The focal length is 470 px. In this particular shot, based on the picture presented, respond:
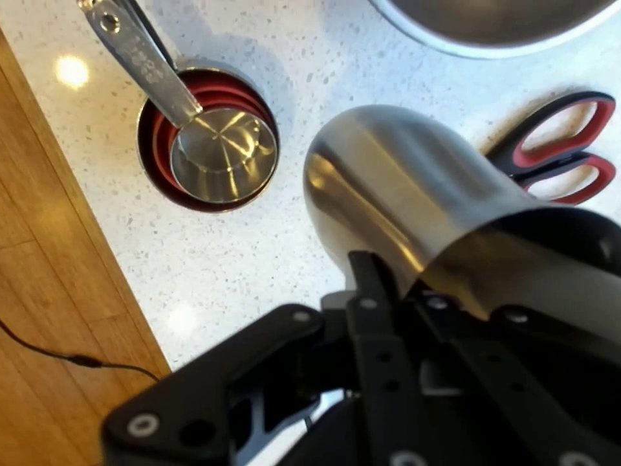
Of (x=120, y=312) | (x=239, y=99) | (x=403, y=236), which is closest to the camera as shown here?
(x=403, y=236)

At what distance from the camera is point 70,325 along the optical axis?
1.475 meters

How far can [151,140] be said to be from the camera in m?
0.265

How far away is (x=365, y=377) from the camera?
0.299 ft

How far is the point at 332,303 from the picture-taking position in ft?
0.470

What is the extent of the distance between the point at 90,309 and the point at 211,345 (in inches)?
48.07

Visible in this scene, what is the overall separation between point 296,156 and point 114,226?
0.141 meters

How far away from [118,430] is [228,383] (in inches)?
0.87

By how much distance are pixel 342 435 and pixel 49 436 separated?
6.543 ft

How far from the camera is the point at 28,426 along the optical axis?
1.638 metres

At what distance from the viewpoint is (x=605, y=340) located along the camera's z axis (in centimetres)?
11.4

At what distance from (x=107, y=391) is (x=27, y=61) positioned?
63.49 inches

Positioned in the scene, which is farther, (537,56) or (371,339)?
(537,56)

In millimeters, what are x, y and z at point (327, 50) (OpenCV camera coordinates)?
(11, -117, 307)

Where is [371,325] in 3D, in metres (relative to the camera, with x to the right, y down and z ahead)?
(0.015, 0.023, 0.116)

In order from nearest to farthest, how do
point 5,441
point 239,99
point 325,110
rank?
point 239,99
point 325,110
point 5,441

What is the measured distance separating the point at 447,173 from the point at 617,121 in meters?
0.291

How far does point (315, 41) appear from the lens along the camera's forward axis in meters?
0.303

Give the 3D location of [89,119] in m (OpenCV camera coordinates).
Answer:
(-0.142, -0.073, 0.299)

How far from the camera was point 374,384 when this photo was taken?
0.089 m

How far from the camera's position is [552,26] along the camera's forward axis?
0.262 metres

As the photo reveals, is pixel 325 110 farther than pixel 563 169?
No

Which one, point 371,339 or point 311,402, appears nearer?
point 371,339
